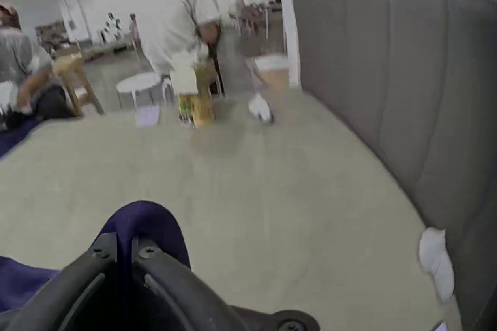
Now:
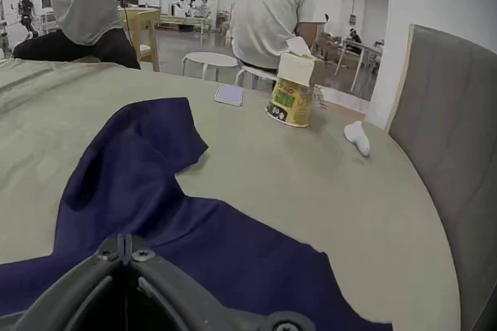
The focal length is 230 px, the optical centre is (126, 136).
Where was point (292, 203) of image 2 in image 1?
[192, 188]
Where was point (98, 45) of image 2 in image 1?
[37, 108]
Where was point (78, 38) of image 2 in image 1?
[18, 109]
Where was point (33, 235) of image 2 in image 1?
[33, 261]
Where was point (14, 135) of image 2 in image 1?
[0, 206]
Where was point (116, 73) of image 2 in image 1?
[55, 129]
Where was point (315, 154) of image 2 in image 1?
[217, 141]
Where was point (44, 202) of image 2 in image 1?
[34, 241]
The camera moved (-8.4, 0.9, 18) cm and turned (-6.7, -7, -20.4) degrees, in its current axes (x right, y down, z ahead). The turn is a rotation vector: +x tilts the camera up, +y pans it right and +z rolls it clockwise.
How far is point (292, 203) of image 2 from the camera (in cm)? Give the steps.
Match in image 1: (192, 188)
Lens distortion: too large to triangulate
Depth by eye: about 26.6 cm
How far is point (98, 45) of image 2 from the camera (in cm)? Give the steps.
Match in image 1: (37, 108)
Lens distortion: too large to triangulate
Depth by eye: about 106.3 cm
